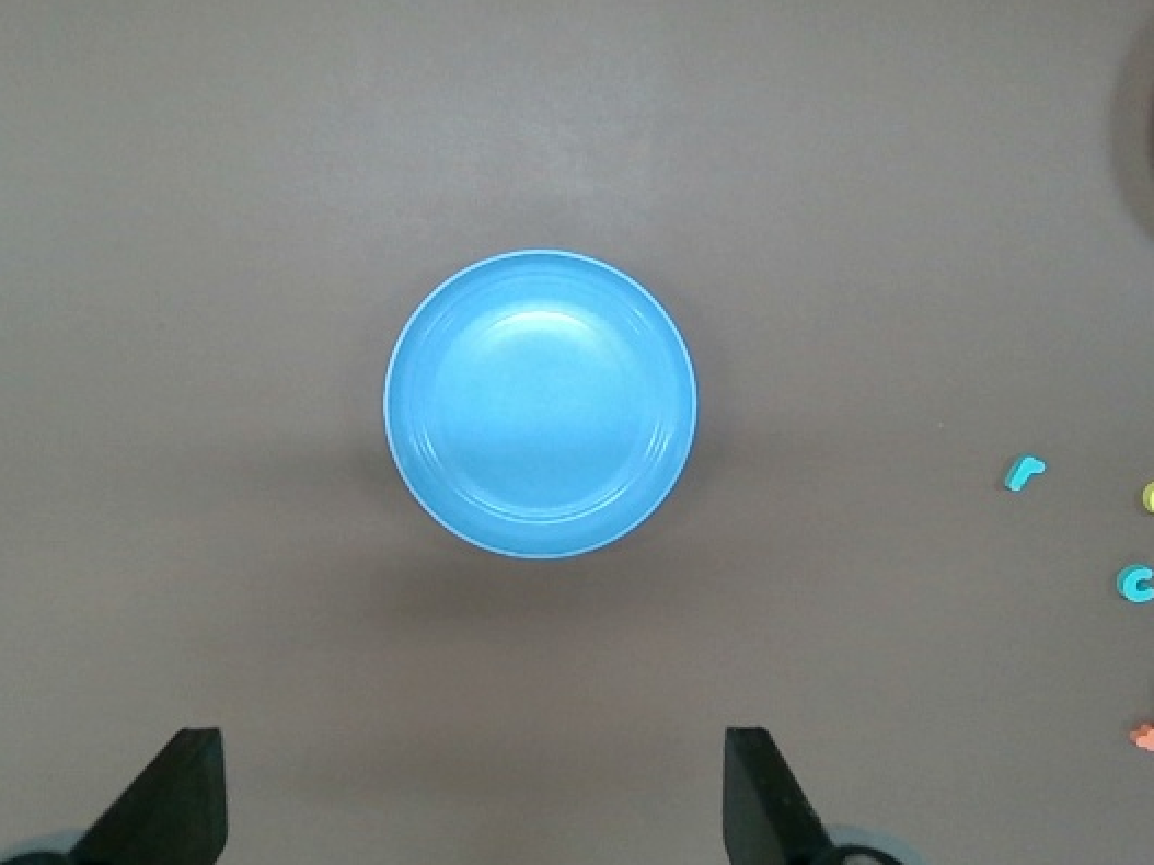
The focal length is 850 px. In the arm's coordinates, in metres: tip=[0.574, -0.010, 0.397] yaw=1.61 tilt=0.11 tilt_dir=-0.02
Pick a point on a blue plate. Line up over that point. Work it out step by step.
Blue plate: pixel (539, 399)
Where the gripper would land: (518, 402)
Offset right in the picture: about 0.014 m
Offset up in the picture: about 0.001 m
Picture right, in the arm's axes = (cos(yaw), sin(yaw)) = (cos(1.61), sin(1.61)) = (-0.039, 0.999)
Picture up, in the arm's axes = (-sin(yaw), cos(yaw)) = (-0.999, -0.039)
Move = offset right * picture right + offset up * picture up = 0.014 * (-0.039, 0.999) + 0.001 * (-0.999, -0.039) = (-0.002, 0.014) m
Target = tip + move = (0.574, -0.010) + (-0.002, 0.014) = (0.572, 0.004) m
Distance to move = sqrt((-0.002)^2 + 0.014^2) = 0.014 m
Lined up before the move (within 0.02 m)? 0.014 < 0.02, so yes
